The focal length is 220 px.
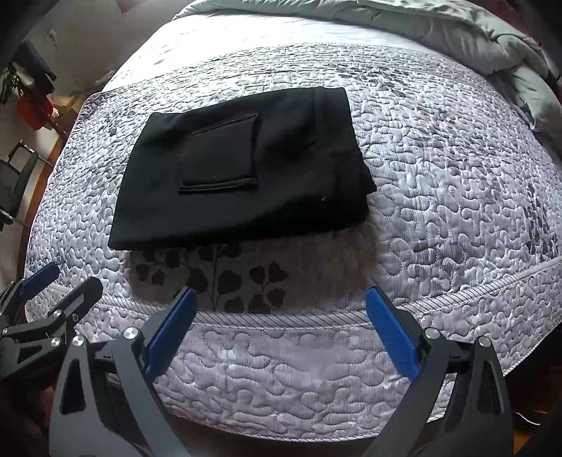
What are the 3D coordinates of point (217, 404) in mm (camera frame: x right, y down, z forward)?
(-73, 194, 177)

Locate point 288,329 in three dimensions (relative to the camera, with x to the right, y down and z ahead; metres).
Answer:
(0.006, 0.101, 0.206)

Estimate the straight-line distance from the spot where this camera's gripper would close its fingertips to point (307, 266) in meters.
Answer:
0.099

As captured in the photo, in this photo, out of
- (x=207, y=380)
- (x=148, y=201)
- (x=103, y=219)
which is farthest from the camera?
(x=103, y=219)

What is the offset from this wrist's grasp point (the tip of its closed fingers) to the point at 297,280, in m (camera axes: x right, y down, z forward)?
(0.014, 0.015, 0.092)

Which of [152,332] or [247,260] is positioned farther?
[247,260]

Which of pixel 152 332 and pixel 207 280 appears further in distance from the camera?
pixel 207 280

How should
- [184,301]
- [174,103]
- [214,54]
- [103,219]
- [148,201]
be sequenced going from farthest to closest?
[214,54] → [174,103] → [103,219] → [148,201] → [184,301]

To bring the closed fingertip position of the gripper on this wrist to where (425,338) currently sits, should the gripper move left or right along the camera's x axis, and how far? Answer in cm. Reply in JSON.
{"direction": "right", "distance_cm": 5.7}

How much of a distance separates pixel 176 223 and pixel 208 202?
0.135 ft

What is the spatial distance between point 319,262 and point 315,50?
51.5 centimetres

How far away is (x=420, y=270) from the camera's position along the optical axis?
0.208 metres

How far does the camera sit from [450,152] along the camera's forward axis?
245mm

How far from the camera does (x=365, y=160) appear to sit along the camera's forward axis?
0.255 m

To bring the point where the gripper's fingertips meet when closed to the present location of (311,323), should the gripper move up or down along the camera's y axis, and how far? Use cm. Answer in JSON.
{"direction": "down", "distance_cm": 5.9}

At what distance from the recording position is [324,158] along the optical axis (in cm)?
19.4

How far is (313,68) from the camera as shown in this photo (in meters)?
0.354

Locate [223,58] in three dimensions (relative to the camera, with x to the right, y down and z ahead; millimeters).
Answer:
(-163, -474, 434)

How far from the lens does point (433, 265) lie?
0.208 meters

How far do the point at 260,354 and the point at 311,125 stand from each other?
0.242 meters

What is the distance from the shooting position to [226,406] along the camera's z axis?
0.576ft

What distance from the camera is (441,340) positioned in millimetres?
61

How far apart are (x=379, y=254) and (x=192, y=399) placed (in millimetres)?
275

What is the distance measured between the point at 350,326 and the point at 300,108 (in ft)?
0.786

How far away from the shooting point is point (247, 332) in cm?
20.7

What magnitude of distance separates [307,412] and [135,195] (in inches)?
12.82
